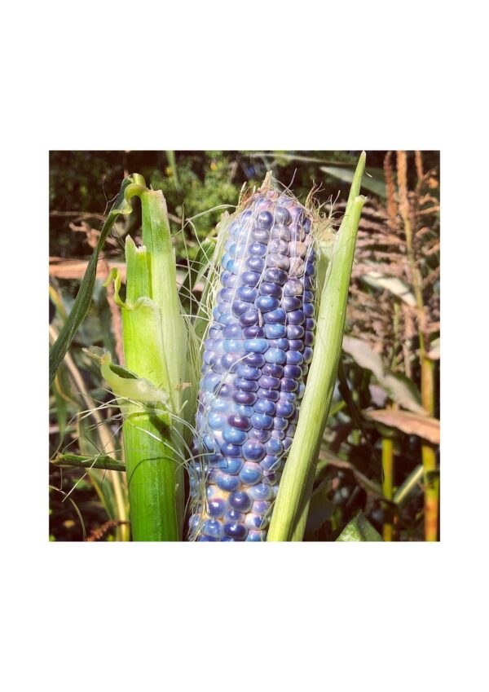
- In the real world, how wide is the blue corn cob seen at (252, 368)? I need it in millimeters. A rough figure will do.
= 43
